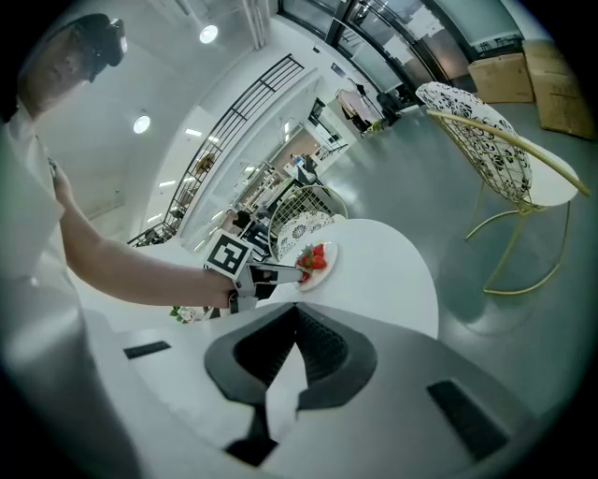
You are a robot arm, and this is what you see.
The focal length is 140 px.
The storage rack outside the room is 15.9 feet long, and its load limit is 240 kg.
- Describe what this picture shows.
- A fisheye view over a gripper shows a person wearing a headset and reaching with a hand-worn device toward red strawberries on a white table, in a bright room with chairs and cardboard boxes.
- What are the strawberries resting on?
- The strawberries are on a white plate.
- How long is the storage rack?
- 15.9 feet.
- Is it the spot at (288, 361) or the spot at (166, 250) that's closer to the camera? Tell me briefly.
- The spot at (288, 361) is in front.
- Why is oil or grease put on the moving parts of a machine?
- It reduces friction and wear between the parts.
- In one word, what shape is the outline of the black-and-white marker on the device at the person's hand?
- Square.
